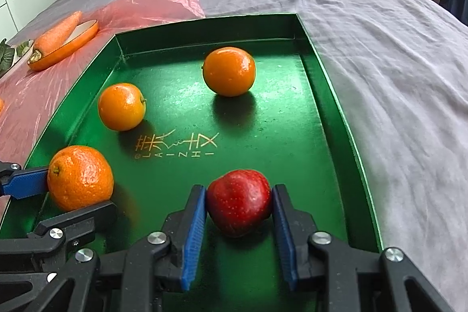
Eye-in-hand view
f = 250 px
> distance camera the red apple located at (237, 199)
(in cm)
Close to 10.7 cm.
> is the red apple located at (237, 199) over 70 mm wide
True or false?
false
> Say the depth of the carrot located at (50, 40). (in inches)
Close to 14.0 in.
